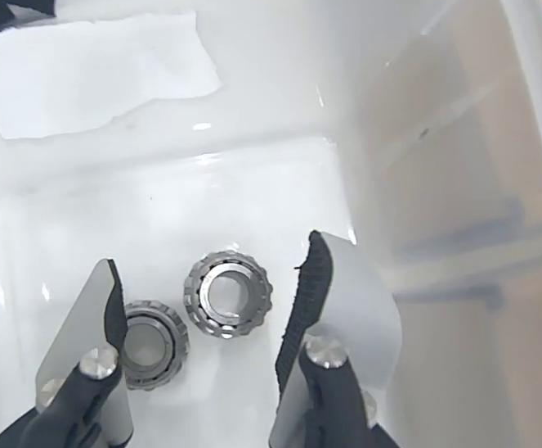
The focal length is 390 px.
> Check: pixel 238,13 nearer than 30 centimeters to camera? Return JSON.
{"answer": true}
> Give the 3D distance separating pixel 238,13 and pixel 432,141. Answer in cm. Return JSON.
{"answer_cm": 7.4}
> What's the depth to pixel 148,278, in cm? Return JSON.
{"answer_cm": 17.0}
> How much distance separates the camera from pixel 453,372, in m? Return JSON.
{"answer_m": 0.143}
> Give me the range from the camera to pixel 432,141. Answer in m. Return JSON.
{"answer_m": 0.140}
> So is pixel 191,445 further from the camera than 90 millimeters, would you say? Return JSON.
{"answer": true}
